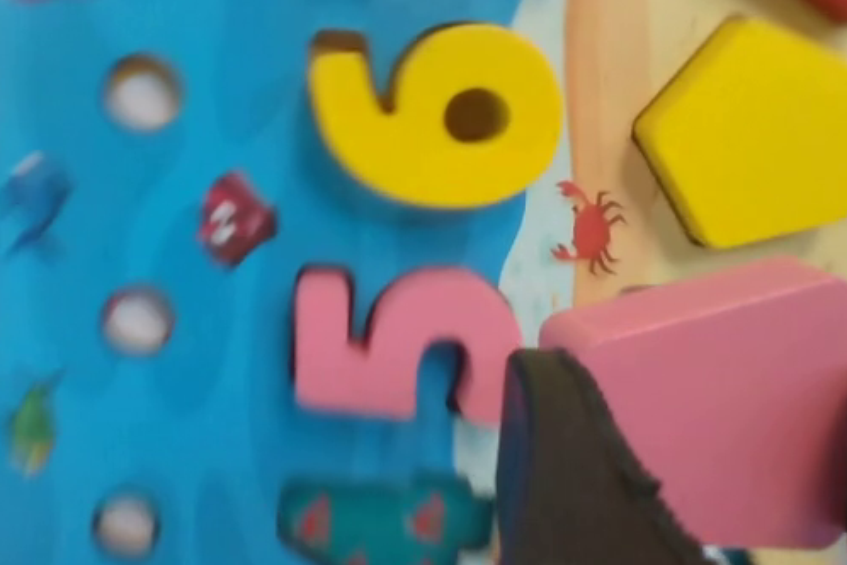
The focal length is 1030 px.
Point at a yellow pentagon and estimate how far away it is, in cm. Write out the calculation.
Pixel: (754, 130)
Endpoints: (686, 228), (840, 56)
Apparent span = √((840 − 686)² + (228 − 56)²) = 231 px
Physical span ≈ 3.4 cm
Depth = focal length × physical span / apparent span = 1030 × 3.4 / 231 = 15.2 cm
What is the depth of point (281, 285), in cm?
17.2
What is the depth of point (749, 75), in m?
0.158
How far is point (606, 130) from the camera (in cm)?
16.7
